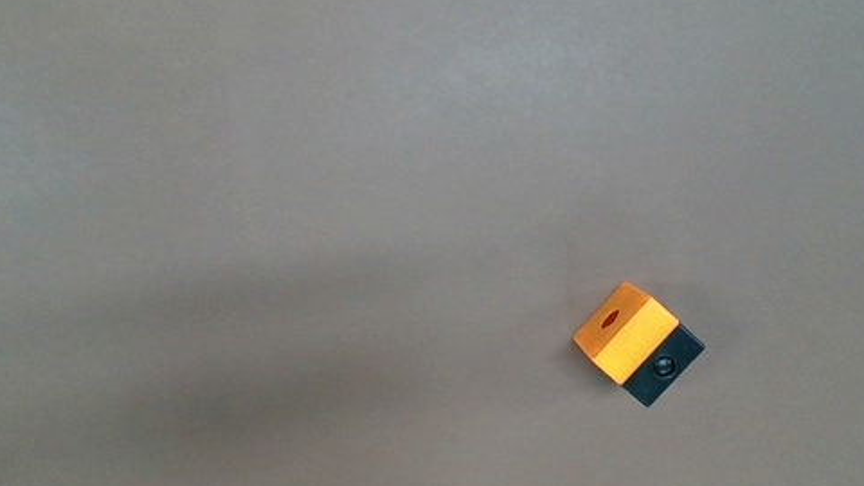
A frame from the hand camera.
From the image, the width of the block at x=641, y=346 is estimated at 90 millimeters.
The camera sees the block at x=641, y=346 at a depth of 564 millimeters.
